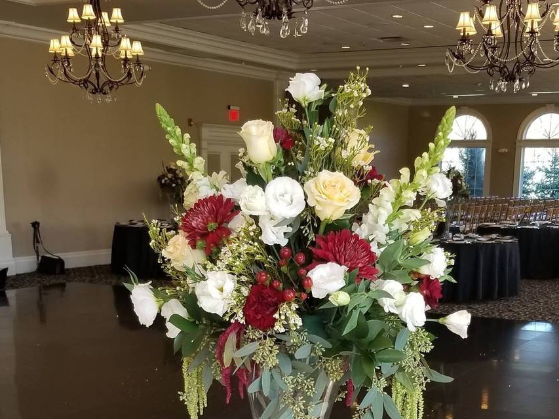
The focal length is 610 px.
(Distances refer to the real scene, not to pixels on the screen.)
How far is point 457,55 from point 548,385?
397 cm

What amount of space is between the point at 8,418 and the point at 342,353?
10.6 ft

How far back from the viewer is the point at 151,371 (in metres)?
4.51

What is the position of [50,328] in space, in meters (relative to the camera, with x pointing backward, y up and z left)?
(-5.86, -1.15, 2.20)

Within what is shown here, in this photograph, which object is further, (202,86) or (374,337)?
(202,86)

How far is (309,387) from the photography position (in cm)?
122

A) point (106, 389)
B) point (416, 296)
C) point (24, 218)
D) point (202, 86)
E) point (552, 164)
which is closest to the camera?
point (416, 296)

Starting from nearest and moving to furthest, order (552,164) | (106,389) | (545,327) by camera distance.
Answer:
(106,389)
(545,327)
(552,164)

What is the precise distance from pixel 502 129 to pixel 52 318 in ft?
55.8

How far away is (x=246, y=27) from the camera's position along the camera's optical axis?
9.52m

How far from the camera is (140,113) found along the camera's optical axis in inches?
440

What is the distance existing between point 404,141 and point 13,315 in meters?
16.8

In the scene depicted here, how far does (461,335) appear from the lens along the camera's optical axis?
4.18 feet

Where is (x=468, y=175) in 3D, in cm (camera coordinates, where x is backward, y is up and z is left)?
(-2072, 118, -650)

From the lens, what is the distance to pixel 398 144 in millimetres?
20914

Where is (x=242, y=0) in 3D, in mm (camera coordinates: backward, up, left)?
(-5296, 1826, 325)

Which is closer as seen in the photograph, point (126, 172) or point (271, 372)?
point (271, 372)

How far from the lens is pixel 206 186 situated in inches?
54.0

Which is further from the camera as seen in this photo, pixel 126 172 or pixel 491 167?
pixel 491 167

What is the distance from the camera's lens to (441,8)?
8507 mm

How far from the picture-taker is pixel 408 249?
4.13ft

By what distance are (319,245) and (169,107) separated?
35.8ft

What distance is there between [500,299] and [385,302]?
7.17 meters
